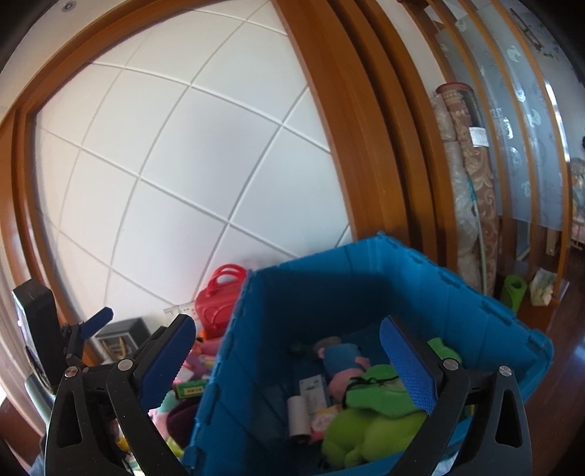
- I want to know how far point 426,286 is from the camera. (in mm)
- That's 373 mm.
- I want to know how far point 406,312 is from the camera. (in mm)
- That's 473 mm.
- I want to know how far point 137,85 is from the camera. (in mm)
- That's 596 mm.
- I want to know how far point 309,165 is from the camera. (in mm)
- That's 796 mm.
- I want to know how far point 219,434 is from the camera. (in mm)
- That's 184 mm.
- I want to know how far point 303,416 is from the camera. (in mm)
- That's 377 mm.
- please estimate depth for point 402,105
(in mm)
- Point 402,105 sits about 623 mm away.
